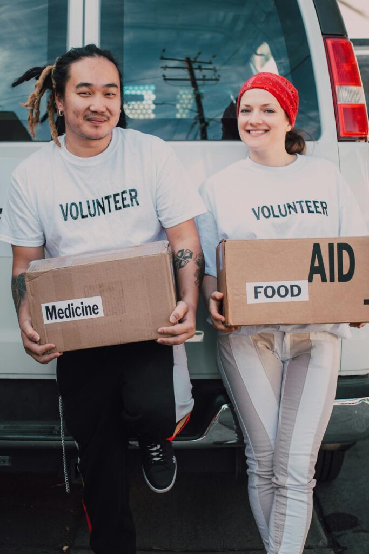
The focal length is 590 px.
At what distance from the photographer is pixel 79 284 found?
1924mm

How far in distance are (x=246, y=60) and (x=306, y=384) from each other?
51.8 inches

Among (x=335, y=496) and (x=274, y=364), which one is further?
(x=335, y=496)

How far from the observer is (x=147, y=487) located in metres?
3.08

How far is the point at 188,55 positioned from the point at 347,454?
238 cm

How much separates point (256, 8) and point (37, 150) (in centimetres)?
106

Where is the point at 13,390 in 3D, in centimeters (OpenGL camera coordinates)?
(-67, -44, -231)

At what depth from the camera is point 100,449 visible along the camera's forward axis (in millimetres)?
2088

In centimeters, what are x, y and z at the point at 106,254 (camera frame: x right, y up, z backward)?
(-26, 7, -198)

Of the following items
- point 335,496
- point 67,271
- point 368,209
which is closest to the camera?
point 67,271

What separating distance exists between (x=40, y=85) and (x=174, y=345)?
112cm

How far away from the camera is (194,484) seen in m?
3.09

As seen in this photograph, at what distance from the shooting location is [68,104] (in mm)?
2158

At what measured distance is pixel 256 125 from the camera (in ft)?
7.18

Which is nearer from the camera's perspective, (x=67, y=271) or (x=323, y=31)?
(x=67, y=271)

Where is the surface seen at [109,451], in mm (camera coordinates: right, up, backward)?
(-264, -617, -2098)

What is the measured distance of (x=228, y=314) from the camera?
196 cm

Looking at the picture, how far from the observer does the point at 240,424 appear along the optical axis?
2158 mm

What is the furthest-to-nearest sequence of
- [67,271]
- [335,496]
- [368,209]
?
[335,496]
[368,209]
[67,271]

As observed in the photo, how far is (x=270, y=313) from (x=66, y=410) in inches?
31.8

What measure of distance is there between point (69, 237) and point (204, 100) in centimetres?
78

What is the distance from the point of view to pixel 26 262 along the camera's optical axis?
2.23 meters

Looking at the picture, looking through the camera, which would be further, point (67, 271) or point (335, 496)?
point (335, 496)
